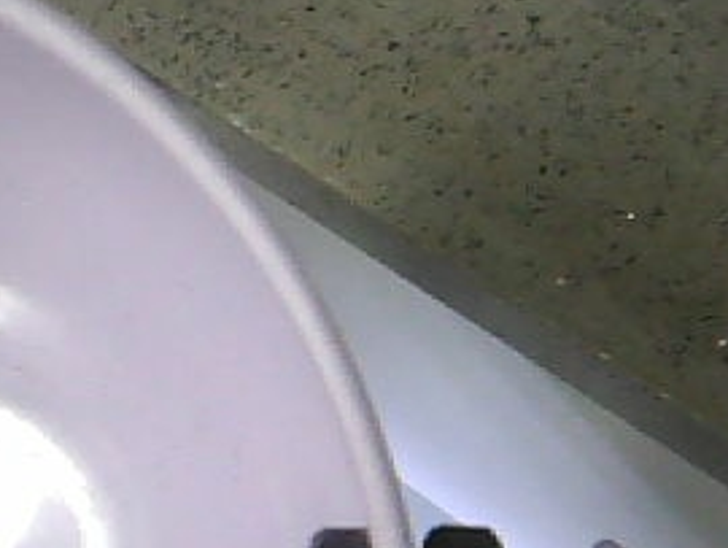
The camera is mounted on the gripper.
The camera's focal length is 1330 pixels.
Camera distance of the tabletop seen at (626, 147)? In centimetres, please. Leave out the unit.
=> 30.5
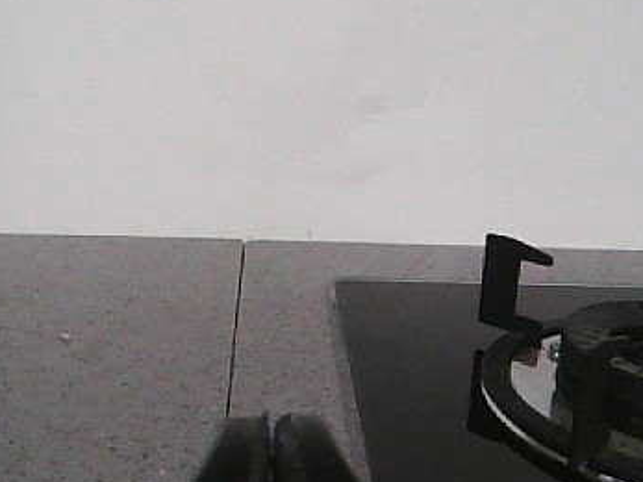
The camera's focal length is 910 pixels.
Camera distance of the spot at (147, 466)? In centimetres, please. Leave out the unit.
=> 36.0
